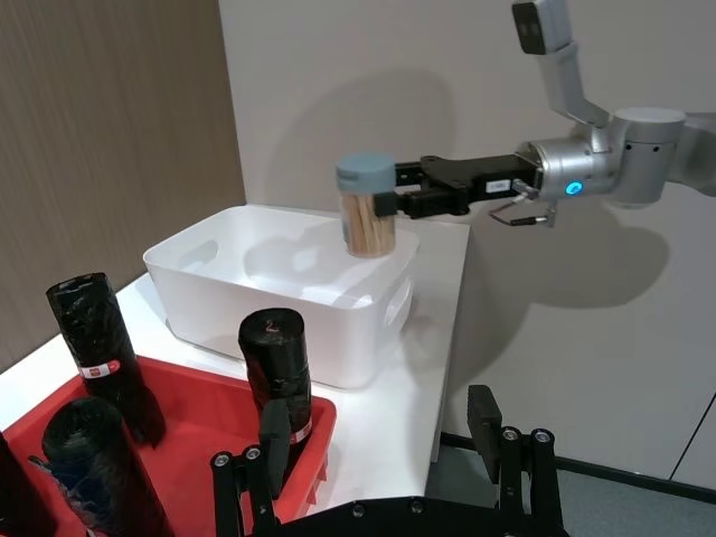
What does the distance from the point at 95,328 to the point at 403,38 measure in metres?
0.662

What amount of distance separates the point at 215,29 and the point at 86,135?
1.176 feet

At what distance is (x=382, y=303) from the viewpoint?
0.437 meters

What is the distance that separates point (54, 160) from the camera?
54.6 cm

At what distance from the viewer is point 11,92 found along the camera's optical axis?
1.601 ft

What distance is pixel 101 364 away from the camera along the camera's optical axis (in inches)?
14.59

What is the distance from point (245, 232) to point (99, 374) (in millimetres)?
330

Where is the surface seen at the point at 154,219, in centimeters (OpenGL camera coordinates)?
(-34.1, 7.1, -72.8)

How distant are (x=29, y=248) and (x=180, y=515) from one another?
382 millimetres

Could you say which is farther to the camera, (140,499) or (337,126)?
(337,126)

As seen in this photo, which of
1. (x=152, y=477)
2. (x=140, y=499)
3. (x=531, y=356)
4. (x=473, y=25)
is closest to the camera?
(x=140, y=499)

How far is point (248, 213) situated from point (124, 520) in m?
0.463

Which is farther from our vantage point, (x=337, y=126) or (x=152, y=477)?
(x=337, y=126)

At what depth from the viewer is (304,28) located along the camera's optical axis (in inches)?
31.19

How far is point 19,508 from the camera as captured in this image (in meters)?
0.311

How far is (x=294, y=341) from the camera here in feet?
0.982

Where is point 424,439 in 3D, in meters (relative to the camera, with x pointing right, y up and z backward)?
(0.061, -0.168, -0.419)

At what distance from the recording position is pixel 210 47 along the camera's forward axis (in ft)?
2.636

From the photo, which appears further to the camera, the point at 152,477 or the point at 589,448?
the point at 589,448

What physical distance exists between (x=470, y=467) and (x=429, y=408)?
33.09 inches

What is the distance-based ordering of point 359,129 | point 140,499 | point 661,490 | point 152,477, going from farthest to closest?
point 661,490, point 359,129, point 152,477, point 140,499

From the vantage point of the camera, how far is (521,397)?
42.14 inches

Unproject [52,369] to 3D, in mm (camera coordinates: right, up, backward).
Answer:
(-368, -128, -521)
